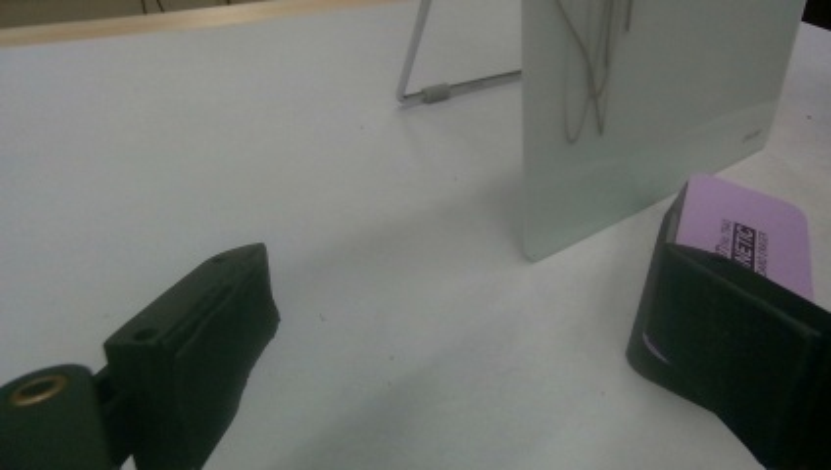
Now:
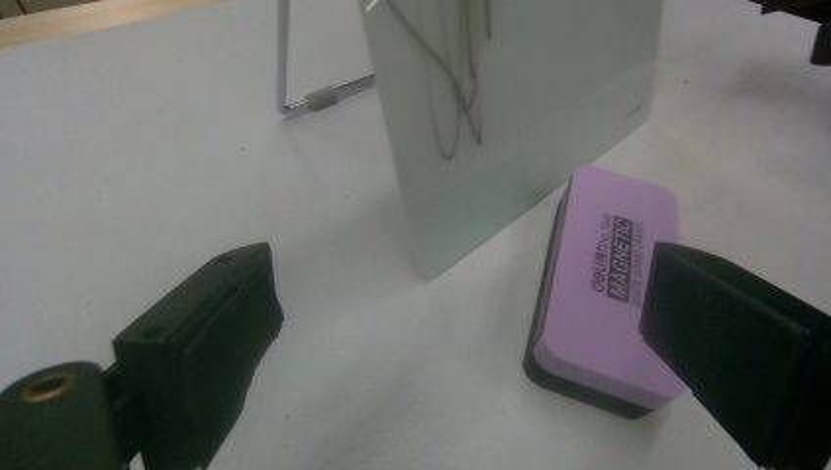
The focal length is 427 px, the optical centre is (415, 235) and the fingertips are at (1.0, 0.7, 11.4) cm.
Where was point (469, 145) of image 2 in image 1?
[591, 133]
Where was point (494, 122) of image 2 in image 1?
[618, 114]
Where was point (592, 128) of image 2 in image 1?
[708, 143]
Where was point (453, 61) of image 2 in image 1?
[591, 47]
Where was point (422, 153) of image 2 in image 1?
[549, 133]
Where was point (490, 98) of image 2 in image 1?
[619, 91]
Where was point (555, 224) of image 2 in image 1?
[665, 227]
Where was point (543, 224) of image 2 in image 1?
[649, 228]
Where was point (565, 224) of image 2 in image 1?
[680, 224]
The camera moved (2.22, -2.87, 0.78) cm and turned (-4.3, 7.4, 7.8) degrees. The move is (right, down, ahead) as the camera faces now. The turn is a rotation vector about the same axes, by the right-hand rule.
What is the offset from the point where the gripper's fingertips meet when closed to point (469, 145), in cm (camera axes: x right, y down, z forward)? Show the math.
In image 1: (591, 133)
Lens distortion: small
Without the rotation = (591, 133) rotated by (4.3, -7.4, -7.8) degrees = (516, 84)
Shift in y = 84 - 145 = -61 px
Pixels from centre = 84 - 235 = -151 px
Depth = (focal length * move down - pixels from centre * move ahead) / shift = (427 * (-2.87) - (-151) * 0.78) / (-61) = (-1225.49 - (-117.78)) / (-61) = -1107.71 / (-61) = 18.2 cm
Right of the camera = (x - centre x) * depth / focal length = (469 - 415) * 18.2 / 427 = 2.3 cm
Down from the camera = (y - centre y) * depth / focal length = (145 - 235) * 18.2 / 427 = -3.8 cm
Offset = (right, down, depth) - fingertips = (2.3, -3.8, 18.2) - (1.0, 0.7, 11.4) = (1.3, -4.5, 6.8) cm
Would closing now pinch that exact spot? no
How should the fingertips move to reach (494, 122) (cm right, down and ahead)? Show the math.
In image 1: (618, 114)
Lens distortion: small
Without the rotation = (618, 114) rotated by (4.3, -7.4, -7.8) degrees = (539, 63)
Shift in y = 63 - 122 = -59 px
Pixels from centre = 63 - 235 = -172 px
Depth = (focal length * move down - pixels from centre * move ahead) / shift = (427 * (-2.87) - (-172) * 0.78) / (-59) = (-1225.49 - (-134.16)) / (-59) = -1091.33 / (-59) = 18.5 cm
Right of the camera = (x - centre x) * depth / focal length = (494 - 415) * 18.5 / 427 = 3.4 cm
Down from the camera = (y - centre y) * depth / focal length = (122 - 235) * 18.5 / 427 = -4.9 cm
Offset = (right, down, depth) - fingertips = (3.4, -4.9, 18.5) - (1.0, 0.7, 11.4) = (2.4, -5.6, 7.1) cm
Would closing now pinch that exact spot? no
